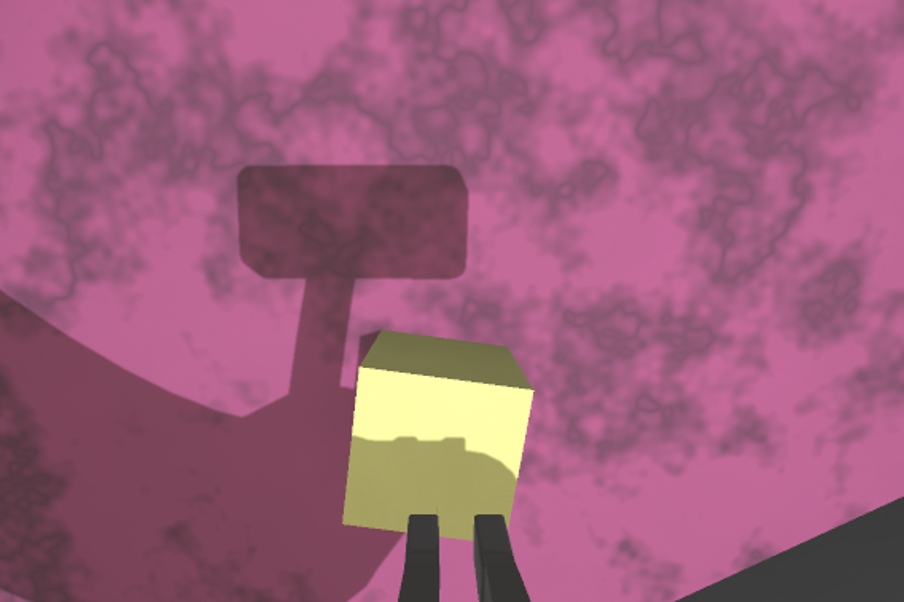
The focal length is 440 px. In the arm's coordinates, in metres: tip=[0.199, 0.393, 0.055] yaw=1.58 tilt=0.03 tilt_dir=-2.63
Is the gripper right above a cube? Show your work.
Cube: pixel (435, 433)
Going straight down, the gripper lands at: (450, 442)
Gap right in the image ≈ -0.005 m
Gap up in the image ≈ 0.003 m
Image right, in the arm's axes = (cos(yaw), sin(yaw)) = (cos(1.58), sin(1.58)) = (-0.009, 1.000)
Image up, in the arm's axes = (-sin(yaw), cos(yaw)) = (-1.000, -0.009)
Move = gap right × image right + gap up × image up = -0.005 × (-0.009, 1.000) + 0.003 × (-1.000, -0.009) = (-0.003, -0.005) m
Target = tip + move = (0.199, 0.393) + (-0.003, -0.005) = (0.196, 0.388) m
Length of the move = √((-0.003)² + (-0.005)²) = 0.006 m
Lined up (within 0.02 m)? 0.006 < 0.02, so yes
